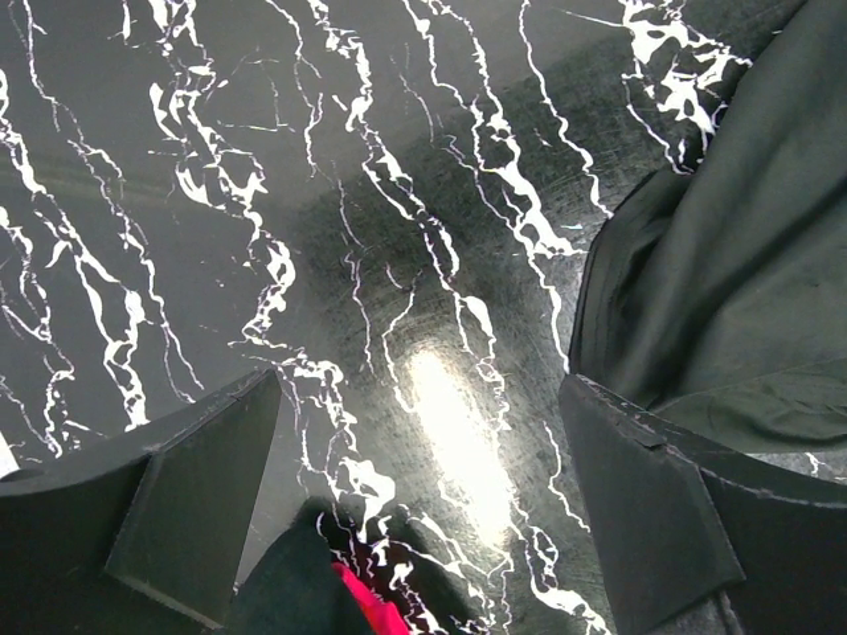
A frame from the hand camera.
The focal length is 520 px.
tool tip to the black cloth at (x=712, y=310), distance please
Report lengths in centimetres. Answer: 21.2 cm in a straight line.
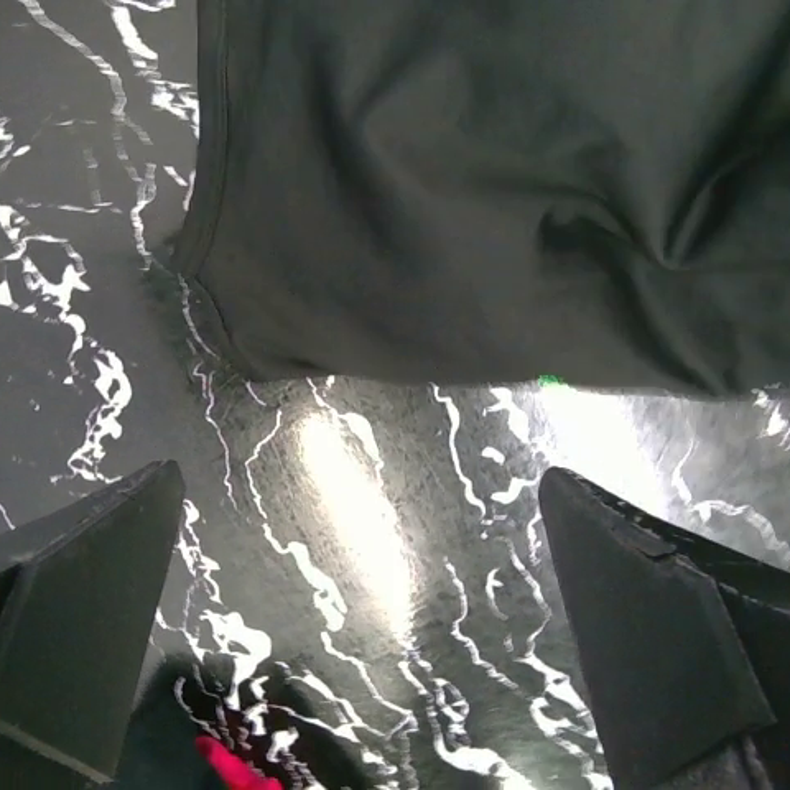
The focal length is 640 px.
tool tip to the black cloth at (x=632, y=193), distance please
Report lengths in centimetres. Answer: 21.2 cm in a straight line.
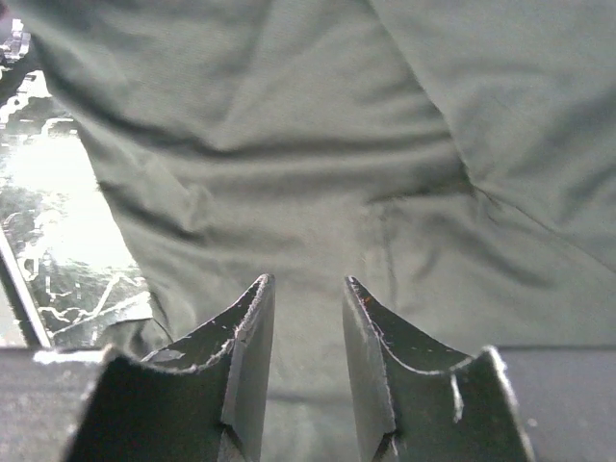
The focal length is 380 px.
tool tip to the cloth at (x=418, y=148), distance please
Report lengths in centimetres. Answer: 11.2 cm in a straight line.
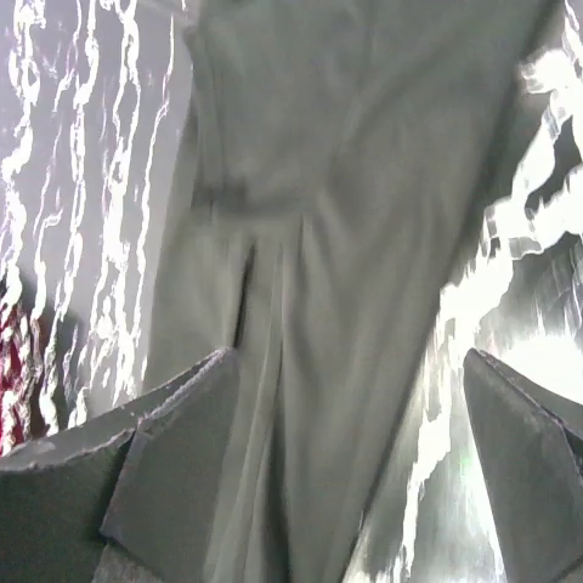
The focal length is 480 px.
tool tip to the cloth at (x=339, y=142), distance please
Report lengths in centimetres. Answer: 18.3 cm in a straight line.
